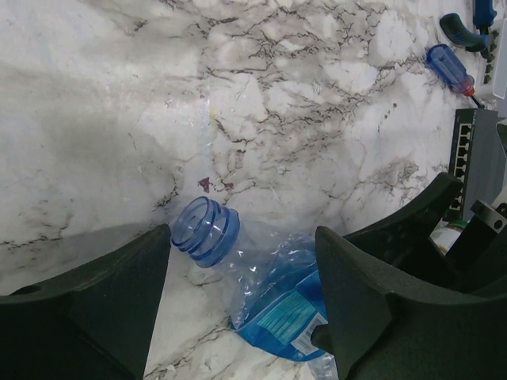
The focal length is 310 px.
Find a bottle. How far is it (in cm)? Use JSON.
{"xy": [277, 309], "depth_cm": 20.6}
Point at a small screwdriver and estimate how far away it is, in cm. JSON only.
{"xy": [442, 59], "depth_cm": 33.4}
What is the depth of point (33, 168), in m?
0.126
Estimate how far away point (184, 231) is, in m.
0.154
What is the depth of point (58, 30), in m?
0.124
